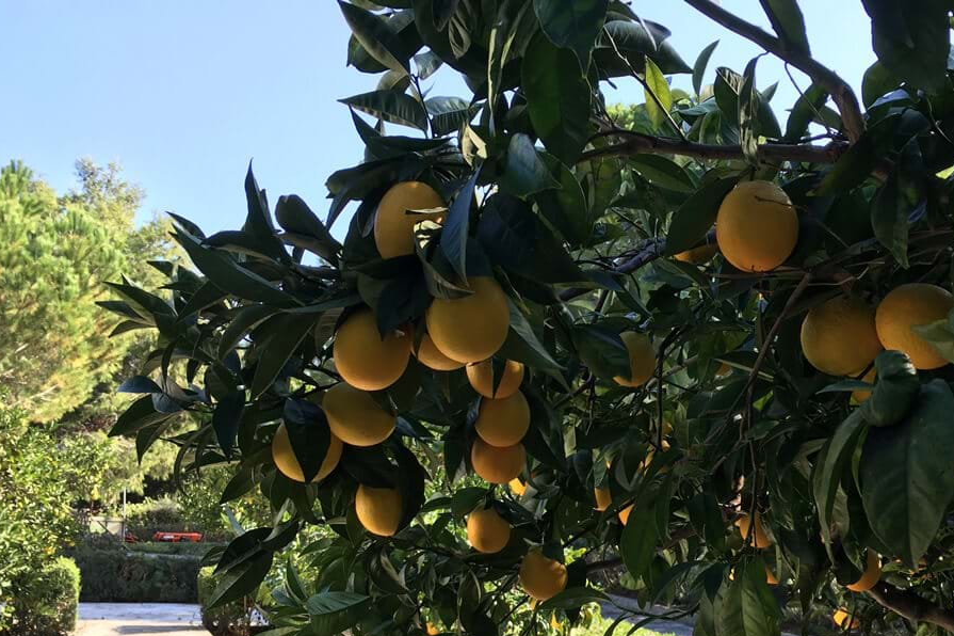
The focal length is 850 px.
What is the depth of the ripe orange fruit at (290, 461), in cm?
81.6
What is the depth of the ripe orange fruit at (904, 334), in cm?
68.4
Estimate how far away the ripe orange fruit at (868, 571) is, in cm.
117.3
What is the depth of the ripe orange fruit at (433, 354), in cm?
64.1
